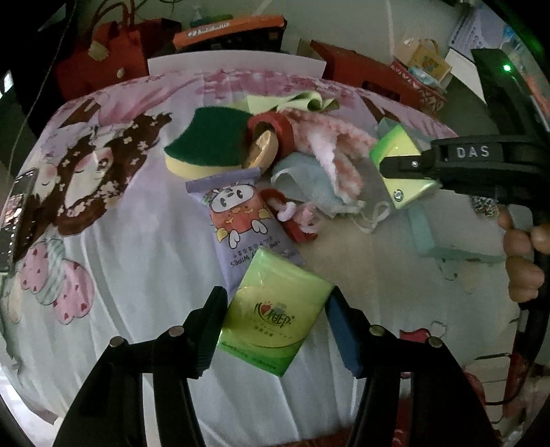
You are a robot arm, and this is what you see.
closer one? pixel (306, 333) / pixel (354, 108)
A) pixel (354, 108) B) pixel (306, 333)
B) pixel (306, 333)
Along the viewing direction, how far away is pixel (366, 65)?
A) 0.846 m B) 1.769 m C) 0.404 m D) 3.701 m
C) 0.404 m
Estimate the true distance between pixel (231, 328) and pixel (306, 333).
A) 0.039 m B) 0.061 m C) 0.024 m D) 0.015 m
A) 0.039 m
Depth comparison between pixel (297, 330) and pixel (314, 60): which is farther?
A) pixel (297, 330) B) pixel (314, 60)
B) pixel (314, 60)
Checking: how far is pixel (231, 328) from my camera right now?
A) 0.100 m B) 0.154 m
A) 0.100 m
